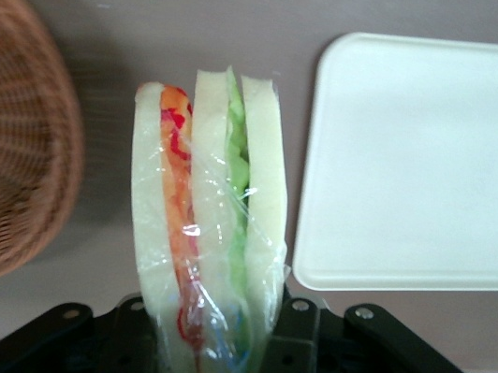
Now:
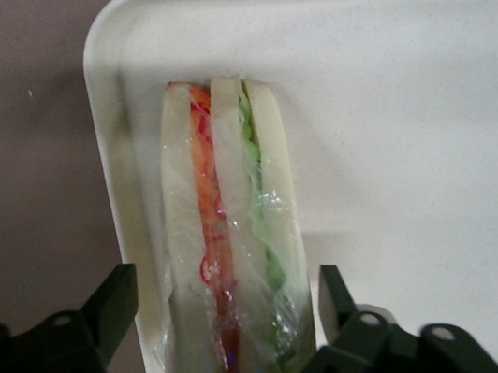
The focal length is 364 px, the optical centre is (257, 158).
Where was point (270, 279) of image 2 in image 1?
moved
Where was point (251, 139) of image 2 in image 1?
moved
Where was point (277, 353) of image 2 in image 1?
moved
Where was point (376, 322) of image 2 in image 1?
on the gripper
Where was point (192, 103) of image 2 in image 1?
moved
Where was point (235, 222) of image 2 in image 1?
moved
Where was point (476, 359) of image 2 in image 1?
on the gripper
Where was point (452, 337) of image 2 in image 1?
on the gripper
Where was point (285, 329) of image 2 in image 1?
moved
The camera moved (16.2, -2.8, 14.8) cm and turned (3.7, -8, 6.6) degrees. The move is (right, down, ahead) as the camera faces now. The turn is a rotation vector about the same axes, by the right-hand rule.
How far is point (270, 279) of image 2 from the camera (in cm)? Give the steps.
In image 1: it moved, so can't triangulate
Depth by eye ≈ 12.3 cm
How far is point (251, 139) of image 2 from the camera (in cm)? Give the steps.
In image 1: it moved, so can't triangulate
Depth by eye ≈ 15.0 cm
